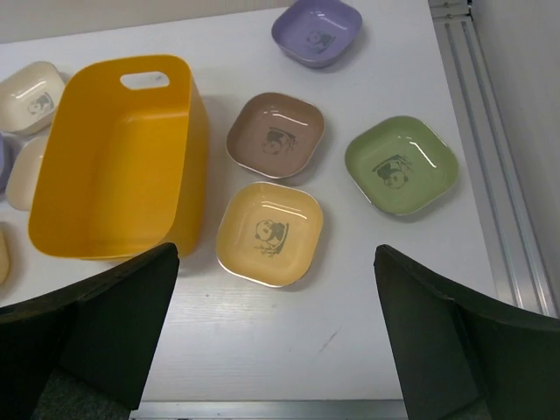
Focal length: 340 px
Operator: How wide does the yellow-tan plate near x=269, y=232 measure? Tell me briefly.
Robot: Close to 14.2 centimeters.
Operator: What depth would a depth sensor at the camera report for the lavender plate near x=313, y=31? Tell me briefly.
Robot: Roughly 64.3 centimeters from the viewpoint.
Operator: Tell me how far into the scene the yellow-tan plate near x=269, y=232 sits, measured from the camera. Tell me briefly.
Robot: 51.9 centimeters from the camera.
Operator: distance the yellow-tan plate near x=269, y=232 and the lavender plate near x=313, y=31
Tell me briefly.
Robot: I'd say 39.7 centimeters.
